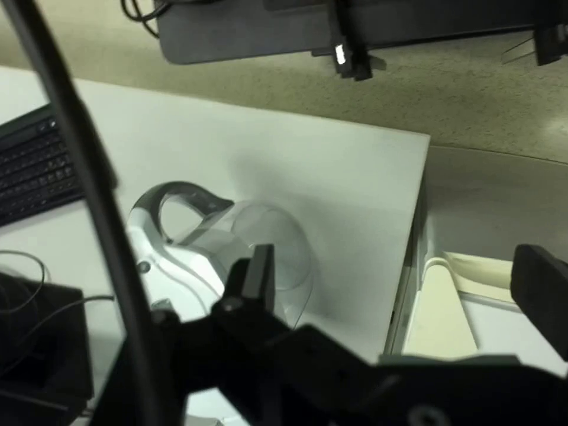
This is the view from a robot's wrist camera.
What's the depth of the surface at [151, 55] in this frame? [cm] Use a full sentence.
The surface at [151, 55] has a depth from the camera of 144.6 centimetres.
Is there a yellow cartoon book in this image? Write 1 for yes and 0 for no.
0
